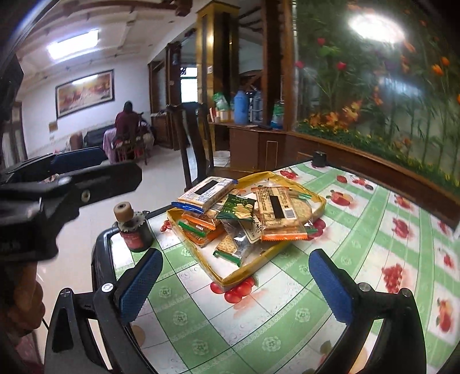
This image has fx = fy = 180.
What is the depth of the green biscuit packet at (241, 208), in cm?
27.0
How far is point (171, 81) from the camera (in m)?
2.900
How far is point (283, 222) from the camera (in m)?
0.237
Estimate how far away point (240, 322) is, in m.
0.179
